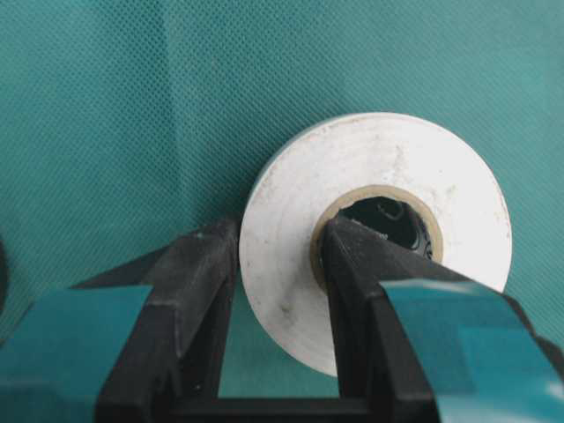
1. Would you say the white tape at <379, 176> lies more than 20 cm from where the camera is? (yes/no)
No.
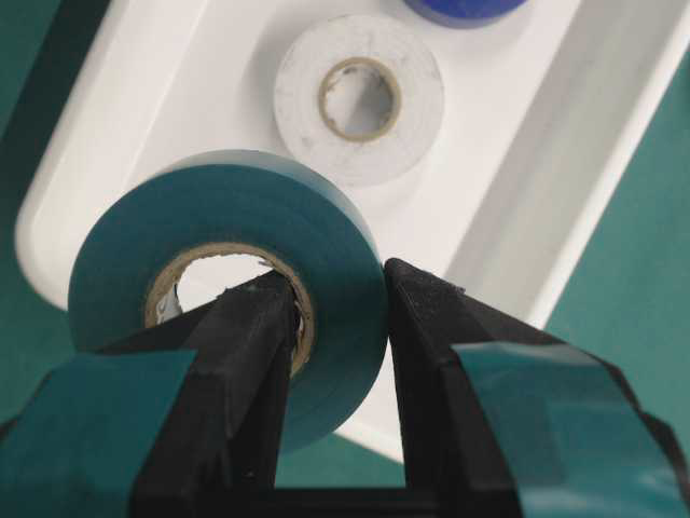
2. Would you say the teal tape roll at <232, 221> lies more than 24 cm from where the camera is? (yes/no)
No.
